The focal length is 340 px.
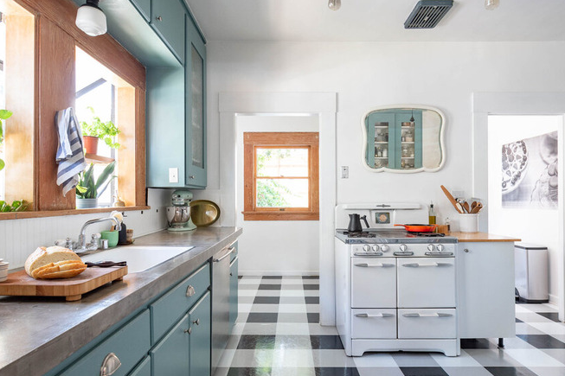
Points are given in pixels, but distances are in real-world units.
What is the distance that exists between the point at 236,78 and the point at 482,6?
1.99 meters

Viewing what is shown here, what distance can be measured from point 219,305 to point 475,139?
265 centimetres

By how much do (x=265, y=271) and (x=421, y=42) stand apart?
3.43 m

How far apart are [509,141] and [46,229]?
5031 millimetres

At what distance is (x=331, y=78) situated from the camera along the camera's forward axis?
3.15 meters

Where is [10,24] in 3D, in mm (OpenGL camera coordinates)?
(-1138, 683, -1381)

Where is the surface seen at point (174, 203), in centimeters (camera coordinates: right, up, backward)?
(-87, -13, -267)

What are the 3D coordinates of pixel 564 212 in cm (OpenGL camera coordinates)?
(255, -23, -319)

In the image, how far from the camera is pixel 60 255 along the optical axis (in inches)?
37.7

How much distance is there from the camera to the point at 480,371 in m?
2.24

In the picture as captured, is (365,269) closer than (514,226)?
Yes

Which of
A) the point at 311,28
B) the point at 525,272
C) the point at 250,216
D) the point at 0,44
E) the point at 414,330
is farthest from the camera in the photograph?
the point at 250,216

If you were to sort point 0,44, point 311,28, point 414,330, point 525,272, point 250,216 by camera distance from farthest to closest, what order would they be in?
point 250,216 → point 525,272 → point 311,28 → point 414,330 → point 0,44

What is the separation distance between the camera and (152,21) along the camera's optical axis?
1.83 m

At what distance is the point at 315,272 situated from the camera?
4.89 m

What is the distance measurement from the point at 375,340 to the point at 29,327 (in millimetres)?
2295

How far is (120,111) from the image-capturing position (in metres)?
2.37

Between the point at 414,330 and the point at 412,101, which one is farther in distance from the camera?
the point at 412,101

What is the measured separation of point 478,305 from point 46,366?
2.82 metres

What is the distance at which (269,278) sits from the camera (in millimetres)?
4726

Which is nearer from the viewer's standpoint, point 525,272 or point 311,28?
point 311,28

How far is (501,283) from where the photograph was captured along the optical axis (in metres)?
2.59

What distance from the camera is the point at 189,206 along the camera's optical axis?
2826 mm
